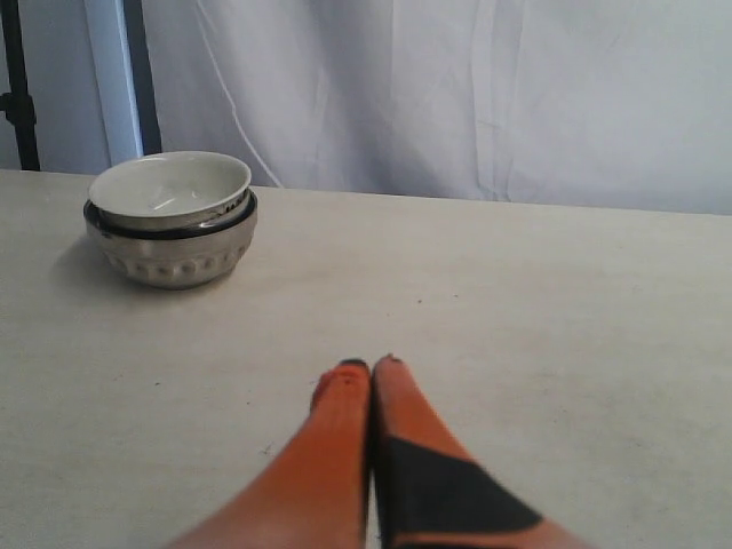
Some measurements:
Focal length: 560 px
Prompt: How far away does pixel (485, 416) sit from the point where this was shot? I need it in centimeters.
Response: 37.1

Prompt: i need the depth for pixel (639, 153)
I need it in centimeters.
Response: 72.2

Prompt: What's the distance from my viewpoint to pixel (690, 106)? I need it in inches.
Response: 27.1

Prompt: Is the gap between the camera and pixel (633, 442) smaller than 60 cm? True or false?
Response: True.

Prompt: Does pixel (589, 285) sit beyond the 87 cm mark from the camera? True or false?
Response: False.

